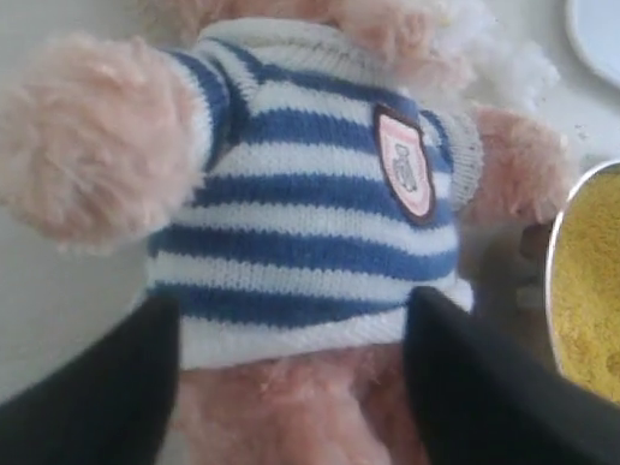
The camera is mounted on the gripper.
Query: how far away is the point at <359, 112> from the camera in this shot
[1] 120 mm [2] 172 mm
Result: 2
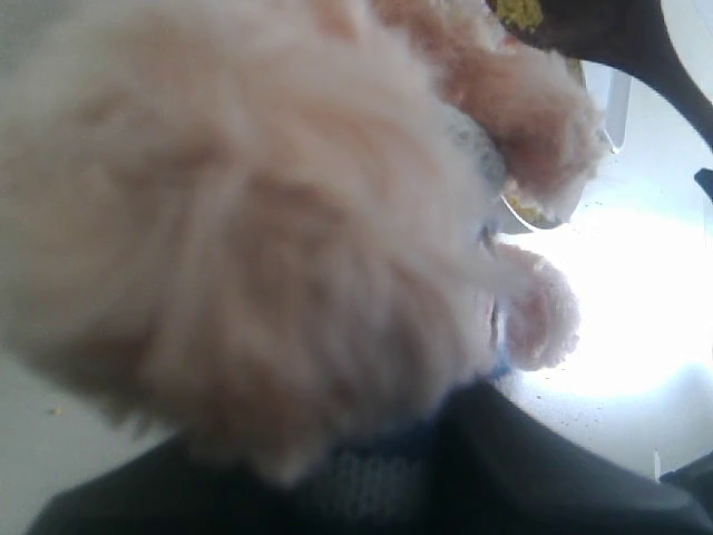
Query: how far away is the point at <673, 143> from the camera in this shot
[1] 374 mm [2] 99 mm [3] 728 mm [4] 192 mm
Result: 3
